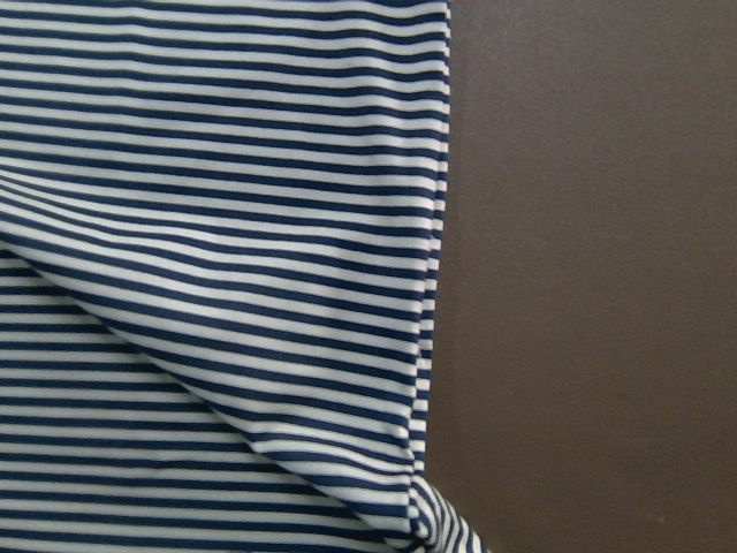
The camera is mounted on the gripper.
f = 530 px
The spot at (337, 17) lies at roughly 184 millimetres from the camera.
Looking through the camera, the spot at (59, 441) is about 179 millimetres away.
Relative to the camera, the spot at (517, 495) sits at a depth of 172 millimetres.
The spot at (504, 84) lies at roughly 179 millimetres from the camera.
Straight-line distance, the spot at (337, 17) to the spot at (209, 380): 129 millimetres.
